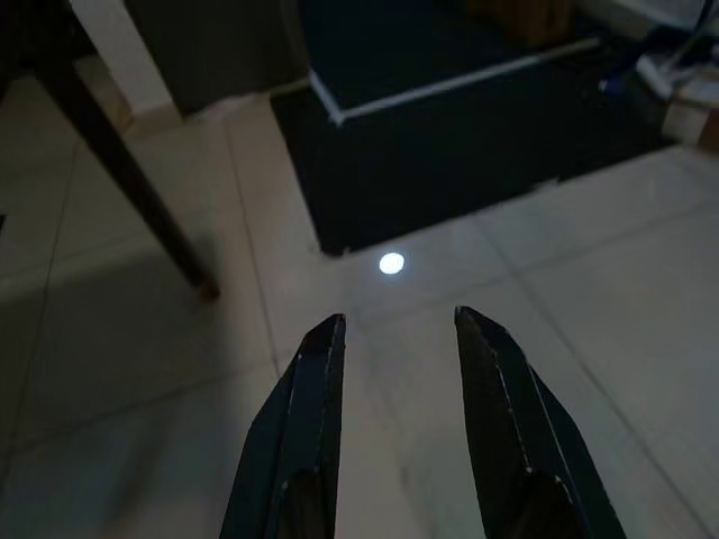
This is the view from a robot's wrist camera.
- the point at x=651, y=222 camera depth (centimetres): 98
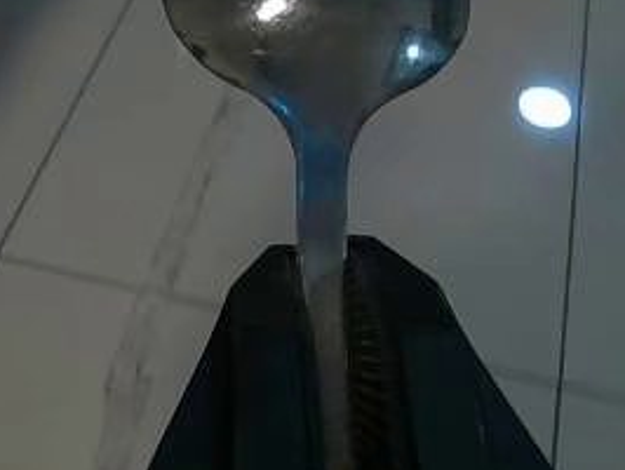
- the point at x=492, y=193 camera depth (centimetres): 96
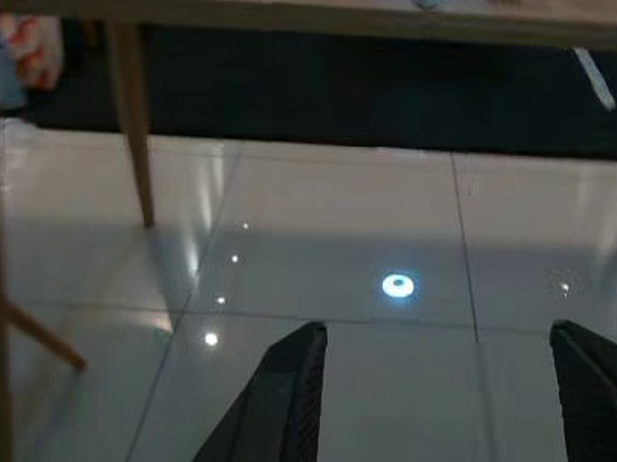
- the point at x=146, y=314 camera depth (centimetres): 111
